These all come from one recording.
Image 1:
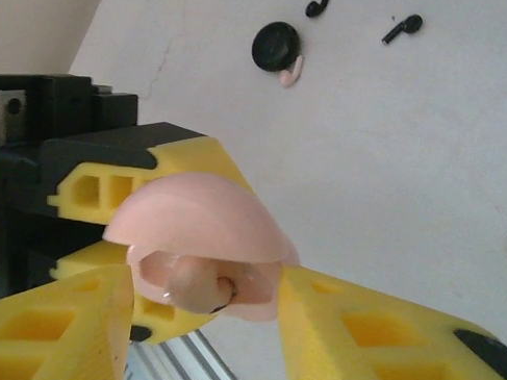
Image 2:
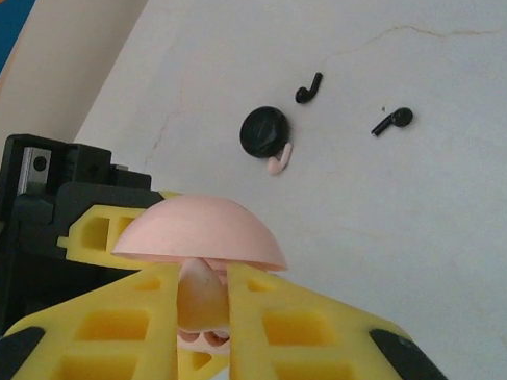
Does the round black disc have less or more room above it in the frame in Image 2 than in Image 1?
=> More.
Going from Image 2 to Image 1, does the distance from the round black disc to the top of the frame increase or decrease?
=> Decrease.
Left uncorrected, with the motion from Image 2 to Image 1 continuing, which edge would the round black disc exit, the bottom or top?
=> Top.
